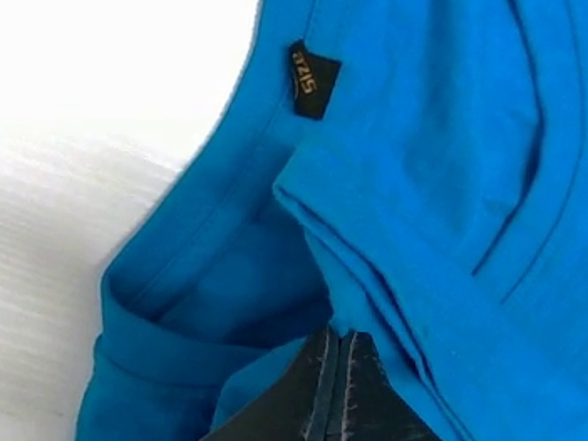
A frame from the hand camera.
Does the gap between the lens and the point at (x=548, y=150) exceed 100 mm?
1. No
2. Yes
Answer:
2
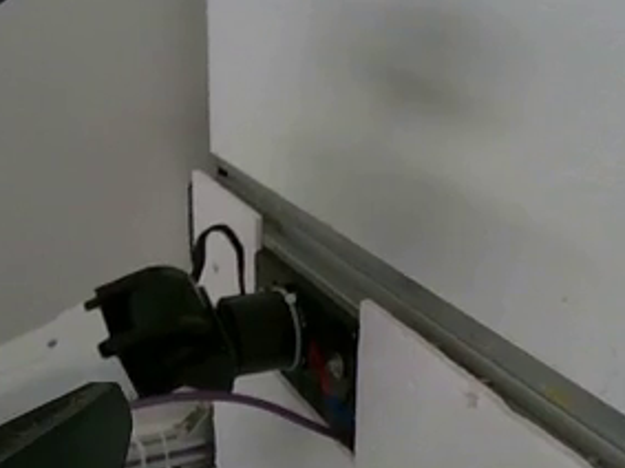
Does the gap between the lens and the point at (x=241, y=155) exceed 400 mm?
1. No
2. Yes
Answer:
2
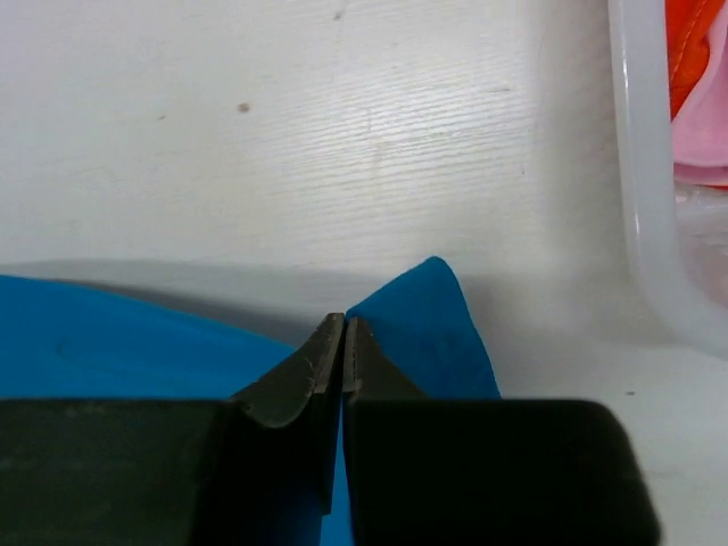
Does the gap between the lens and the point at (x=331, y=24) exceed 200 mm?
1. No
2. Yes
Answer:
2
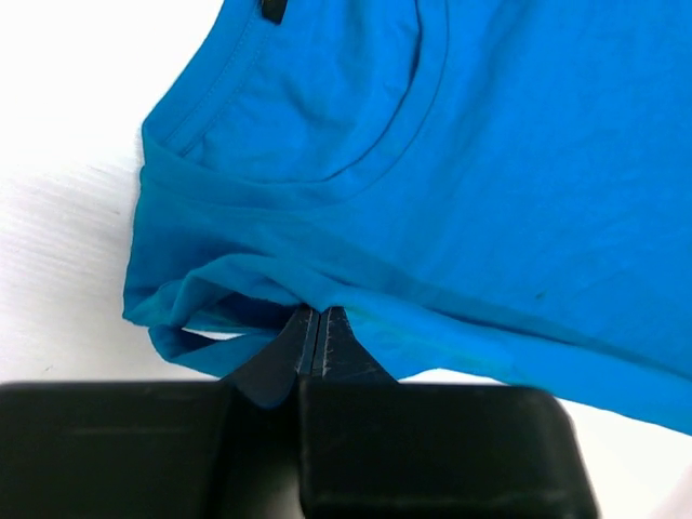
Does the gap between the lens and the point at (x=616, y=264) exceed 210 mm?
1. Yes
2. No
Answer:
1
